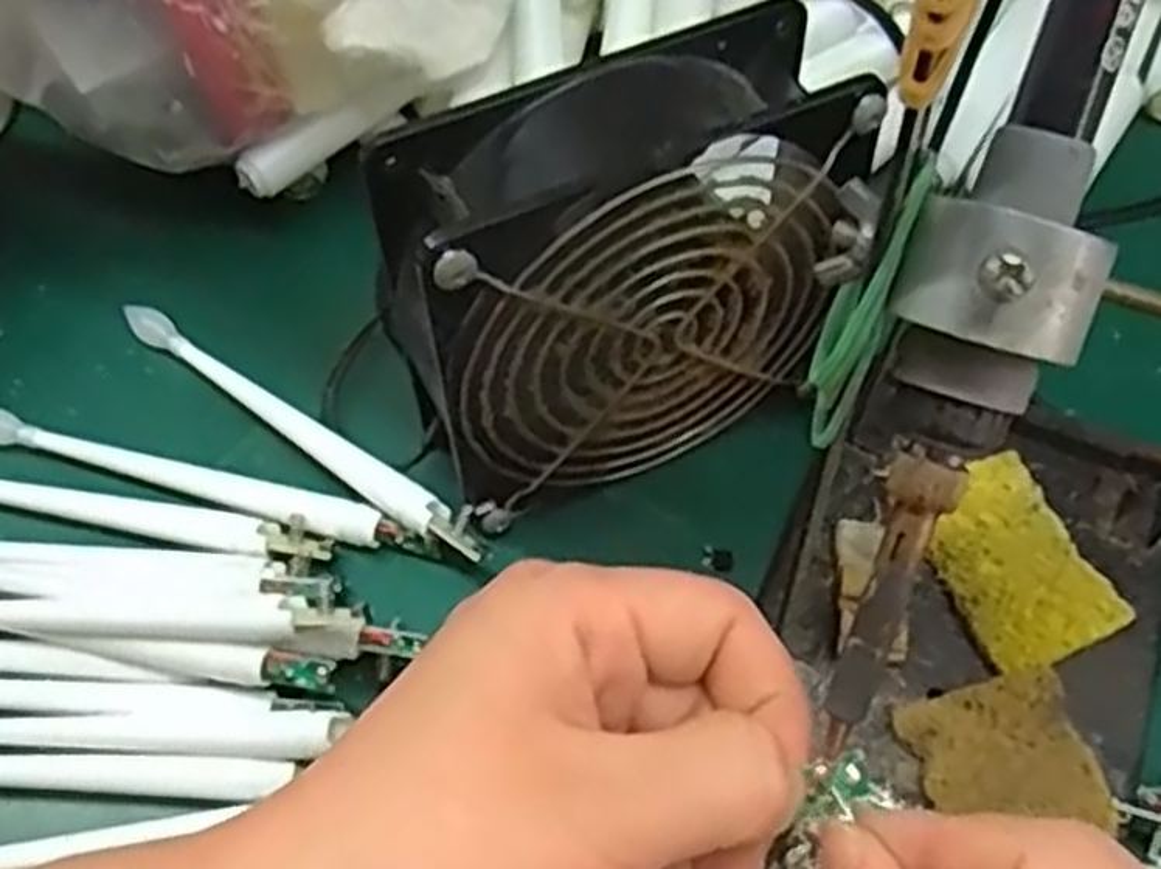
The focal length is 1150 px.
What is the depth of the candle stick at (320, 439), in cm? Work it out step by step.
Edge pixels: (127, 305), (484, 556)
True size: about 13.1 cm
Size in the image = sqrt((484 - 127)^2 + (556 - 305)^2) = 436 px
Distance = focal length * true size / size in the image = 1150 * 13.1 / 436 = 34.6 cm
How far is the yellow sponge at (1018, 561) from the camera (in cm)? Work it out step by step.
Edge pixels: (968, 464), (1100, 641)
True size: about 5.9 cm
Size in the image = sqrt((1100 - 968)^2 + (641 - 464)^2) = 221 px
Distance = focal length * true size / size in the image = 1150 * 5.9 / 221 = 30.7 cm
